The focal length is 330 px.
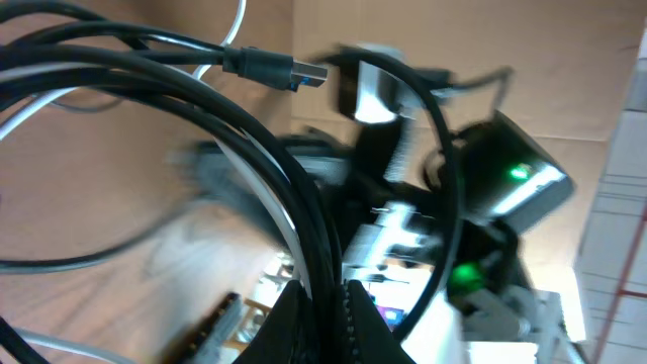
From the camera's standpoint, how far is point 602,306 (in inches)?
101.44

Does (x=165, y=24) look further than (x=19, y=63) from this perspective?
Yes

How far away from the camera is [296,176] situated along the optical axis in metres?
0.09

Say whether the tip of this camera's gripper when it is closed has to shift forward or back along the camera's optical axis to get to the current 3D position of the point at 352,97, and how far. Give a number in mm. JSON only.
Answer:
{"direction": "forward", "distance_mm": 97}

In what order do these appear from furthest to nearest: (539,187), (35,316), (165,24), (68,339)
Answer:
(165,24) > (68,339) > (35,316) > (539,187)

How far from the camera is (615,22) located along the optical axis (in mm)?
690

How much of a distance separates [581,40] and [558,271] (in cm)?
55.9

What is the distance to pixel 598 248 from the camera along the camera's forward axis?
2456 mm

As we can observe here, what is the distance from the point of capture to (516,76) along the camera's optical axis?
0.76 meters

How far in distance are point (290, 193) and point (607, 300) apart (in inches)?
135.62

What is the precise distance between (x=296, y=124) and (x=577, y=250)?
801mm

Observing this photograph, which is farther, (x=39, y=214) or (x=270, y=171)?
(x=39, y=214)

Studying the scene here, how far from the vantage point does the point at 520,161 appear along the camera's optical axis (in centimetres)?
19.1

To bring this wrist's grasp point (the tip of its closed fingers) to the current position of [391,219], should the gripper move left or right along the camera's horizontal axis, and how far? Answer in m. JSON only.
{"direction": "right", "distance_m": 0.036}

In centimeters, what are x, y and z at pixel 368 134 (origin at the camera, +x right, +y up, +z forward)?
(2.5, 2.8, 19.7)

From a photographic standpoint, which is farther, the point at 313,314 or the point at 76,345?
the point at 76,345

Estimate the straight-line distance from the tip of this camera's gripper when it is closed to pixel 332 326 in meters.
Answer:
0.01

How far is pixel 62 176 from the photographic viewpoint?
30.0 cm

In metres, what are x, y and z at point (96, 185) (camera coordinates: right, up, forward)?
(-0.237, -0.003, 0.337)

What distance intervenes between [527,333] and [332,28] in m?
0.79

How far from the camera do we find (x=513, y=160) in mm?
193

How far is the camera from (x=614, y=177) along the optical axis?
2.30 metres

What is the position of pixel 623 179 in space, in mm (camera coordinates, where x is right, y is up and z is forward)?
(2094, 20, 2288)

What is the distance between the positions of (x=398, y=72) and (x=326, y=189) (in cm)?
7.2

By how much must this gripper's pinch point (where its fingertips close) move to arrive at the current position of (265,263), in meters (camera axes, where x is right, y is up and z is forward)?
(-0.158, -0.179, 0.768)

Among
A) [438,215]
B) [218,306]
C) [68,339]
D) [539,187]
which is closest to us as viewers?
[539,187]

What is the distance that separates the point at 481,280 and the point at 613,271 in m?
3.12
